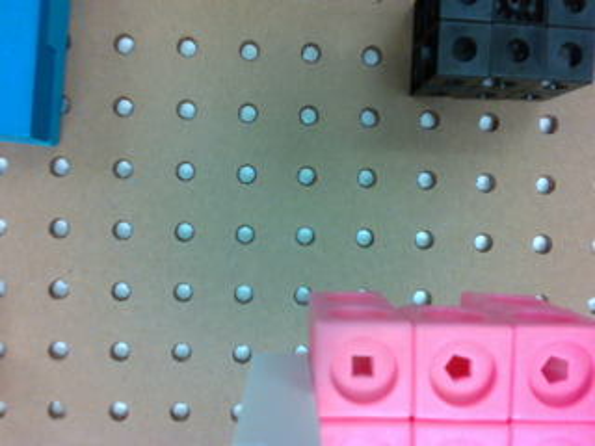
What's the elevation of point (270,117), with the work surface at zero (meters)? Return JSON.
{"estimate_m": 0.000}
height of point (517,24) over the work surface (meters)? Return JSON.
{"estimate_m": 0.037}
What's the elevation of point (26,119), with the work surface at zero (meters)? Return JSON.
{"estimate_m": 0.030}
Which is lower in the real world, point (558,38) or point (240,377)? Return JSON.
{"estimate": "point (240,377)"}
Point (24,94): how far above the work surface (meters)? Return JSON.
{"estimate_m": 0.030}
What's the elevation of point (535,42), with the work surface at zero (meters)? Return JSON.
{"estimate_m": 0.038}
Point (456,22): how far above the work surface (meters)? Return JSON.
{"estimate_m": 0.039}
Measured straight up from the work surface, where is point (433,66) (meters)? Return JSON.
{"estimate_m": 0.035}
